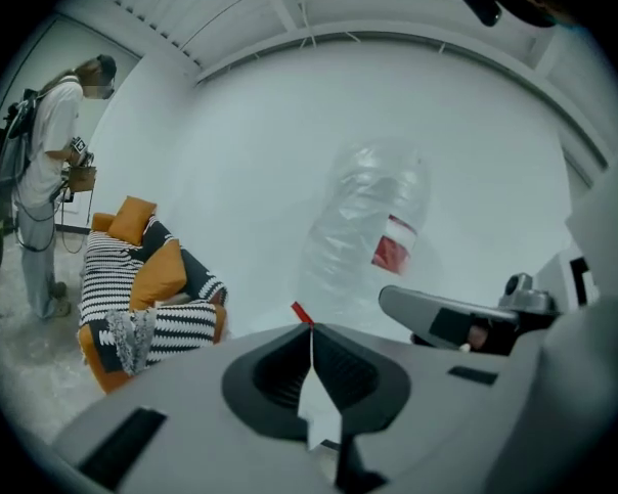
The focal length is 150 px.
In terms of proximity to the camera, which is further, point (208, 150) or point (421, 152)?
point (208, 150)

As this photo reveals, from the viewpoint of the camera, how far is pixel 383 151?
270 mm

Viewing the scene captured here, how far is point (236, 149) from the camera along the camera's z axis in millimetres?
869

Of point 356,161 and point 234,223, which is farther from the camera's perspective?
point 234,223

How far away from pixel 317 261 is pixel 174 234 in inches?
52.37

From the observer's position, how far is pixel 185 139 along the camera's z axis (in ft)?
3.988

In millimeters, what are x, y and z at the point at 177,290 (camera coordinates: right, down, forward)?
(-645, 213, 615)

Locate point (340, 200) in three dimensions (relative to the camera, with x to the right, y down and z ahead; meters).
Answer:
(0.064, -0.095, 0.307)

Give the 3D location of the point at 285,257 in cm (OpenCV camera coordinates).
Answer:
(-10.1, 4.5, 67.0)

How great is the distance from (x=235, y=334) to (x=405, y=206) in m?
0.938

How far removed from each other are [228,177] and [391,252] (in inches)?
38.74

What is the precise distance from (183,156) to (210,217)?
37.96 inches

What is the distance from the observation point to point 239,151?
0.854 metres

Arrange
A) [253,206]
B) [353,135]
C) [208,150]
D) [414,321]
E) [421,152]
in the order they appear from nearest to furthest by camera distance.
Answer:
[414,321] < [421,152] < [353,135] < [253,206] < [208,150]

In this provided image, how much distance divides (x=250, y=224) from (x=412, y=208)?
700 mm

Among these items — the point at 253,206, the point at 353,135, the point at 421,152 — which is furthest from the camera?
the point at 253,206

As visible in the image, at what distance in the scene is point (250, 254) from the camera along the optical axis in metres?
0.738

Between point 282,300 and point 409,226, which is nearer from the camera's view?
point 409,226

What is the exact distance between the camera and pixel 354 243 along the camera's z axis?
0.281 m

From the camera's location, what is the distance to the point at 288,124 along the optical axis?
748 mm

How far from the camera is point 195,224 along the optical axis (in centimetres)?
93.1

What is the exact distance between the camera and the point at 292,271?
654 mm

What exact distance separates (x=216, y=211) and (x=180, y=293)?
517mm
